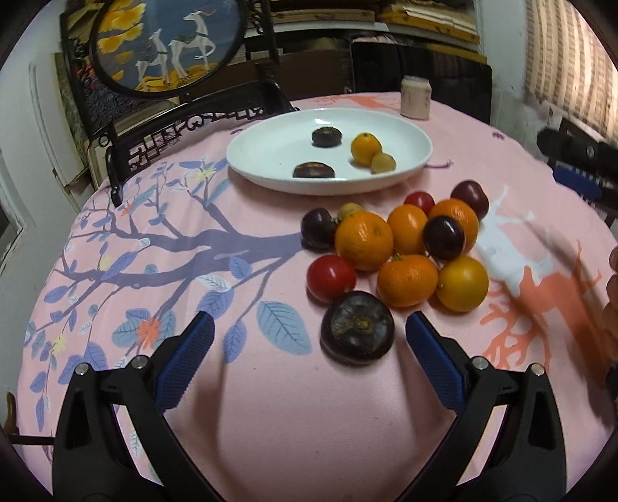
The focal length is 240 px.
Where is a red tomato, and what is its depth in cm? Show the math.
Position in the image: (330, 277)
Edges: (307, 290), (349, 265)
Span in pixels = √((349 − 307)² + (290 − 265)²) = 49 px
Actual span ≈ 3.0 cm
Depth = focal length × actual span / span in pixels = 240 × 3.0 / 49 = 14.7 cm
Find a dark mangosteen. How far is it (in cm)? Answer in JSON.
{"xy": [358, 328], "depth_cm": 11.8}
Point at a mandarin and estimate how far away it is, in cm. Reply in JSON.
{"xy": [407, 279], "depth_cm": 12.6}
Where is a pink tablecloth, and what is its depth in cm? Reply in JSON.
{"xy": [270, 405], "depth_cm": 10.9}
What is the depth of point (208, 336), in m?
0.107
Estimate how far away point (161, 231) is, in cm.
22.5
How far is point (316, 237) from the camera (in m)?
0.174
